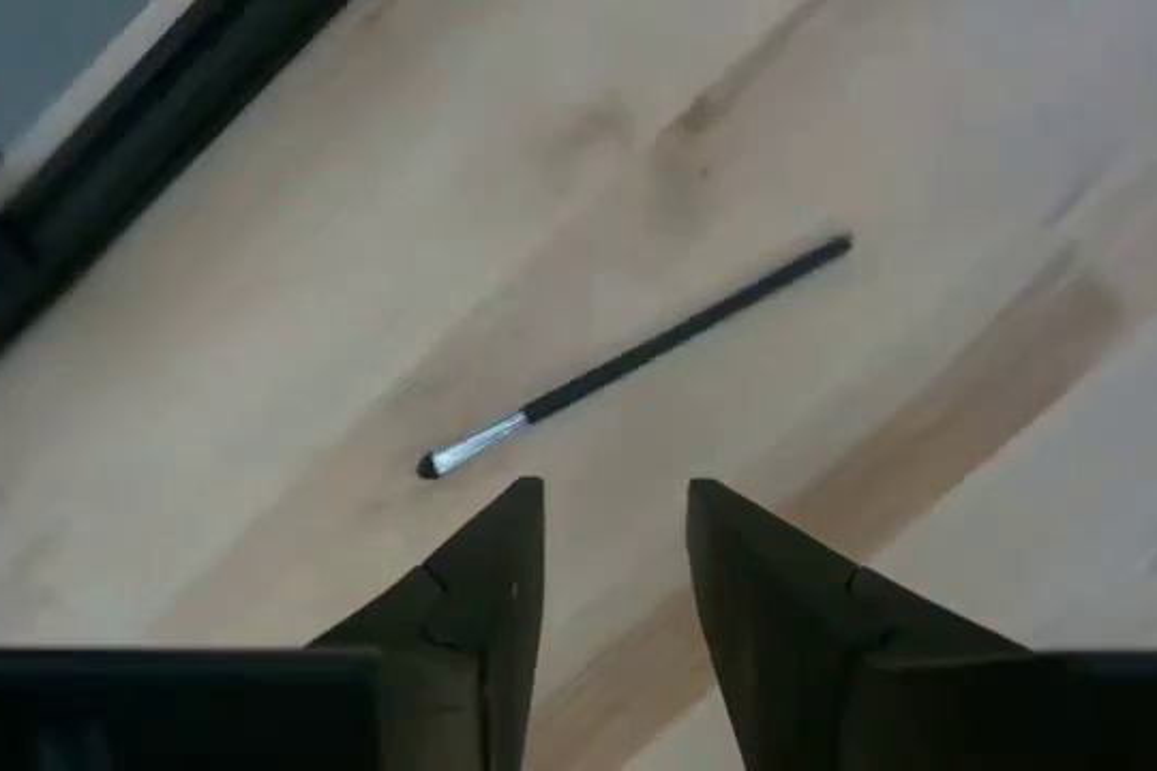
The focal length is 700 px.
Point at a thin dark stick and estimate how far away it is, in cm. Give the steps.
Position in the image: (446, 459)
Endpoints: (421, 472), (852, 242)
Apparent span = √((852 - 421)² + (472 - 242)²) = 489 px
Physical span ≈ 13.9 cm
Depth = focal length × physical span / apparent span = 700 × 13.9 / 489 = 19.9 cm
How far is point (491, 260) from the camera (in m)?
0.203
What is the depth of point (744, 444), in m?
0.198
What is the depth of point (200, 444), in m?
0.213
